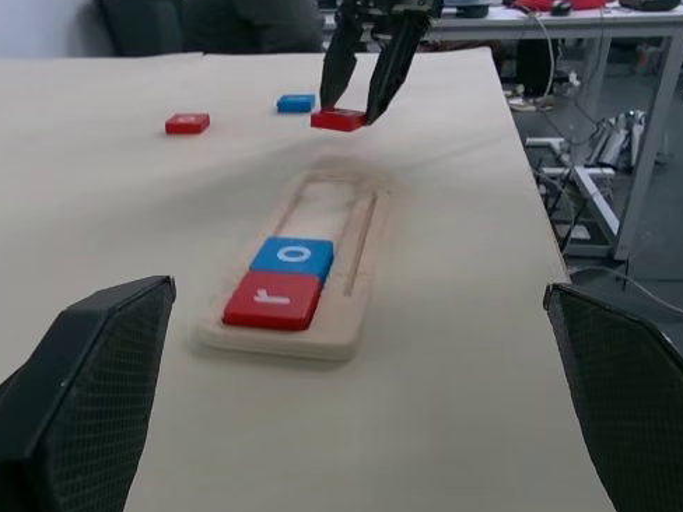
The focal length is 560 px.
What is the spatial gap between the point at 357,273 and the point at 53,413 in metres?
0.205

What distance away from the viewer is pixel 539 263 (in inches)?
10.74

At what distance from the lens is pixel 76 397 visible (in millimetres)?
62

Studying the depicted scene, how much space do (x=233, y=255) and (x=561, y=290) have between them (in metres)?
0.213

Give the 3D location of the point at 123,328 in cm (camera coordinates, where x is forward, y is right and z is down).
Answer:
(7.4, -3.0, 1.0)

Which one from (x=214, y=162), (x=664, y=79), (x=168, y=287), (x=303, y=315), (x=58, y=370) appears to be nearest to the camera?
(x=58, y=370)

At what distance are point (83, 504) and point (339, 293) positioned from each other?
0.600 ft

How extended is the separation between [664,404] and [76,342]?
7.4cm

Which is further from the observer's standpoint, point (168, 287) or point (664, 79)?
point (664, 79)

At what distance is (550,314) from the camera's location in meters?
0.101

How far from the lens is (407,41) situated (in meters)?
0.372

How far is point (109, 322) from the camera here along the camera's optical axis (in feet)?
0.231

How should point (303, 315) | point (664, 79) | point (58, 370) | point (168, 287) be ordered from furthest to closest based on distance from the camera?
1. point (664, 79)
2. point (303, 315)
3. point (168, 287)
4. point (58, 370)

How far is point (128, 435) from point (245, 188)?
303 mm

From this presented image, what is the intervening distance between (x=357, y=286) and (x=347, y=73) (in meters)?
0.221

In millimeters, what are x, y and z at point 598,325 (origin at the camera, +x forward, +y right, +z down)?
(84, 39, 11)

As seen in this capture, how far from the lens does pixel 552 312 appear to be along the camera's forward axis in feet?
0.330

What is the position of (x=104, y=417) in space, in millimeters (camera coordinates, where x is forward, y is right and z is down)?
(70, -31, 21)

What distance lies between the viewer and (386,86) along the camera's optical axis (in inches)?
15.04

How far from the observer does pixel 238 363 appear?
0.703 ft

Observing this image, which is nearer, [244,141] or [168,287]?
[168,287]

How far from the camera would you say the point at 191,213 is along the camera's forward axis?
338mm
